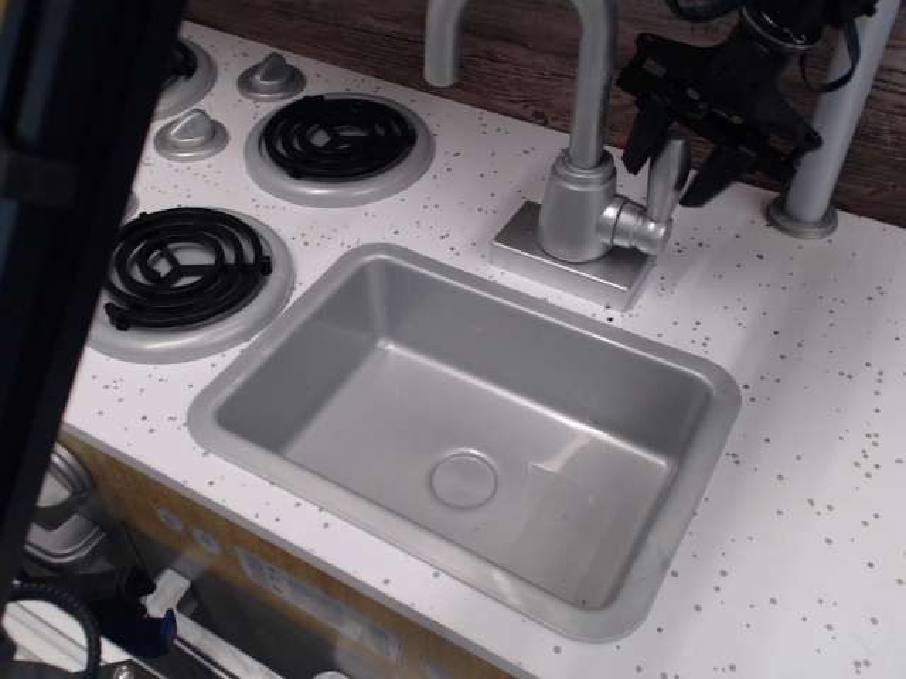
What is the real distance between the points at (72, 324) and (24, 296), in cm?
1.2
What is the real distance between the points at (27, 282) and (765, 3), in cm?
33.8
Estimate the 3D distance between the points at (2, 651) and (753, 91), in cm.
37.0
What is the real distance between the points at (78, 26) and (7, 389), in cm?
6.6
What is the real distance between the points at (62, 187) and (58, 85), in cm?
1.7
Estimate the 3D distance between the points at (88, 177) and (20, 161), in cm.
1.2
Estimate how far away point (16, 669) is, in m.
0.26
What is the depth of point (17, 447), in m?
0.16
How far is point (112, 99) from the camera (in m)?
0.14
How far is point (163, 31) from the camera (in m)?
0.14
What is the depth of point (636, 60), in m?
0.43
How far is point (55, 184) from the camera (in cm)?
14.0
